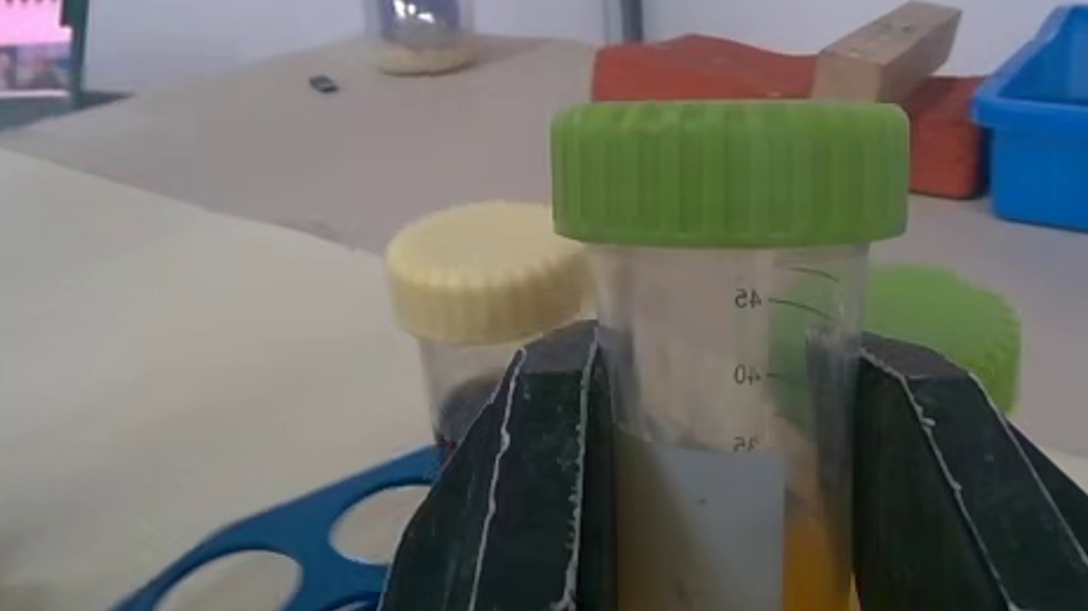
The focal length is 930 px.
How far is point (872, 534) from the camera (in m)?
0.081
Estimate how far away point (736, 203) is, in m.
0.072
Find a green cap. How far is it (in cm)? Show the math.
Location: (647, 172)
Edge pixels: (553, 175), (905, 175)
Size in the image = 905 - 553 = 352 px
Real size: about 2.9 cm
Distance = focal length * real size / size in the image = 930 * 2.9 / 352 = 7.7 cm
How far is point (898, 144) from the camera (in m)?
0.077
